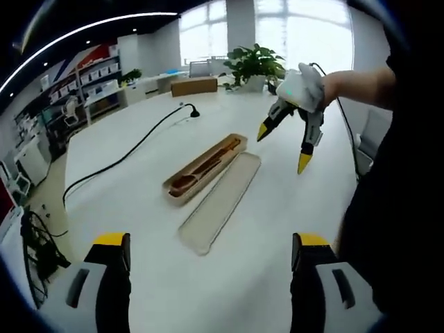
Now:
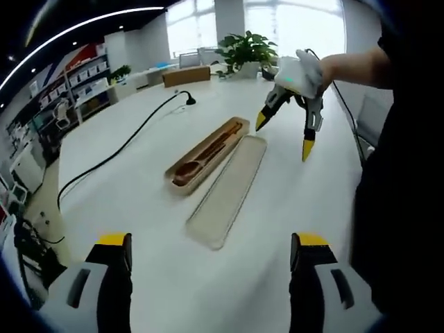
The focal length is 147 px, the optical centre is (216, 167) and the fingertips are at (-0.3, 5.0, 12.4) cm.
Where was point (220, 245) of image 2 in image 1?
[207, 251]
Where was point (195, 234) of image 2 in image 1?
[185, 240]
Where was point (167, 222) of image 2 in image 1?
[161, 228]
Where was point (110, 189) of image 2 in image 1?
[113, 194]
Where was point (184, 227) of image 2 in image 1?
[177, 233]
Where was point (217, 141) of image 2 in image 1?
[214, 156]
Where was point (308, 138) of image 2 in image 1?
[305, 152]
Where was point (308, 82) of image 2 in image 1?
[308, 96]
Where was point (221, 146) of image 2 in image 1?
[217, 162]
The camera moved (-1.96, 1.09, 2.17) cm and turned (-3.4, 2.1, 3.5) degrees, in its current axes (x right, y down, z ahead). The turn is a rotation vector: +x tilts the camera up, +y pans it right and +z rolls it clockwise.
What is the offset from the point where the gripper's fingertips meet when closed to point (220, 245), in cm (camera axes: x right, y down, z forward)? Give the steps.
Same point in image 1: (207, 251)
Lens distortion: too large to triangulate
Depth by eye ≈ 16.7 cm
Right of the camera ≈ 0.6 cm
Down from the camera ≈ 9.8 cm
From the fingertips = (right, down, depth) - fingertips = (0.6, 9.8, 16.7) - (-0.3, 5.0, 12.4) = (0.9, 4.8, 4.3) cm
Between the fingers? no
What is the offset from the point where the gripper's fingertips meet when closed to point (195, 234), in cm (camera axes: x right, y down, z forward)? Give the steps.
Same point in image 1: (185, 240)
Lens distortion: too large to triangulate
Depth by eye ≈ 17.9 cm
Right of the camera ≈ -2.8 cm
Down from the camera ≈ 8.8 cm
From the fingertips = (right, down, depth) - fingertips = (-2.8, 8.8, 17.9) - (-0.3, 5.0, 12.4) = (-2.5, 3.8, 5.5) cm
Between the fingers? no
